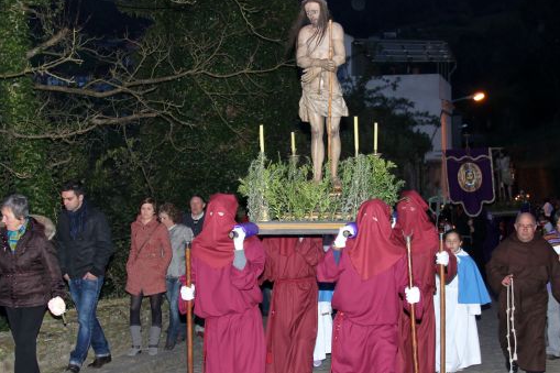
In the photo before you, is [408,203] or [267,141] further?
[267,141]

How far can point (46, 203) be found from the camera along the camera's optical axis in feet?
42.7

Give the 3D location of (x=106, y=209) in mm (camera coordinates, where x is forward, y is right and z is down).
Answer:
(14759, -2704, 359)

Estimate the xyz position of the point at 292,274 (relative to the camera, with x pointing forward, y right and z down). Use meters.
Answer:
(9.53, 0.12, 0.88)

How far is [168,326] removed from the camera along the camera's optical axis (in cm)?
1266

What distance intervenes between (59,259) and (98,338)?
114 centimetres

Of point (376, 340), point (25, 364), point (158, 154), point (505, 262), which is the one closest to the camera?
point (376, 340)

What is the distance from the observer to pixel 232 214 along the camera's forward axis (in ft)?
25.8

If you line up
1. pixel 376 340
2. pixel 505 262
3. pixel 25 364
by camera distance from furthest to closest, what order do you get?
pixel 505 262 > pixel 25 364 > pixel 376 340

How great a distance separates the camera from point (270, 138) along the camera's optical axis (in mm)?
18369

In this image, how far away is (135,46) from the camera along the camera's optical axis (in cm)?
1719

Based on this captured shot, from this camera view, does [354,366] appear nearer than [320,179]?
Yes

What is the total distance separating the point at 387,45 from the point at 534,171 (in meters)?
13.2

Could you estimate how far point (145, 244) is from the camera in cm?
1146

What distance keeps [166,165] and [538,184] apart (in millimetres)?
51341

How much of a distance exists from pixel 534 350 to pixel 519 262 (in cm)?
99

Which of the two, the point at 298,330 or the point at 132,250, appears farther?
the point at 132,250

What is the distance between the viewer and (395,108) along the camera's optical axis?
39.6 meters

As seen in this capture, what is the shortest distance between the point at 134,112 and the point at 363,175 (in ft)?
19.7

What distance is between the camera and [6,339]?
1031 cm

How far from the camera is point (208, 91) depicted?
16.7m

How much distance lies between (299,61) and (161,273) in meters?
3.07

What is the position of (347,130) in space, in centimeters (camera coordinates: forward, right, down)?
(2874, 202, -169)
